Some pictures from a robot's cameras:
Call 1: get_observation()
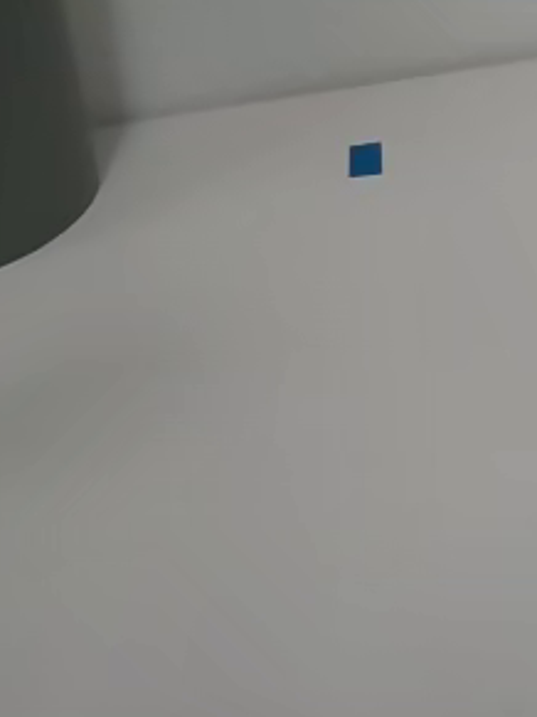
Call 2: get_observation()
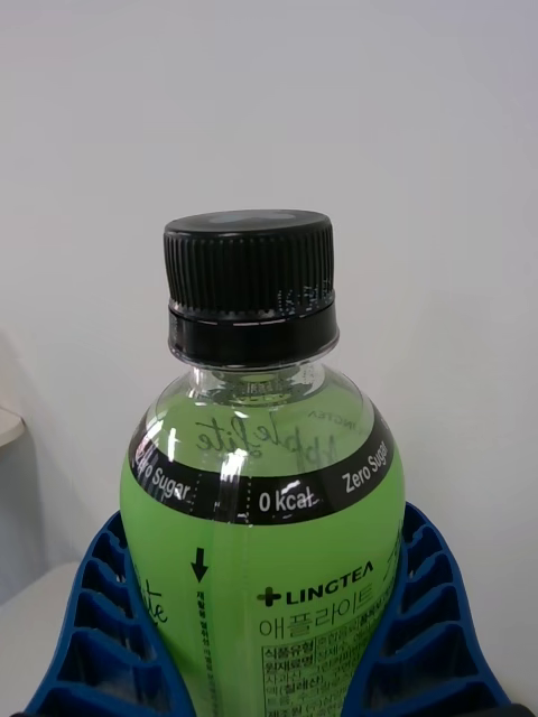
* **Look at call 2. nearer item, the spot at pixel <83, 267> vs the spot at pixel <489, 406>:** the spot at pixel <489, 406>
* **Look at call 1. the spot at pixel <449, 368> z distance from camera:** 40.4 cm
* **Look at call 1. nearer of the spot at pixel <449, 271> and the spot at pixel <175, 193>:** the spot at pixel <449, 271>
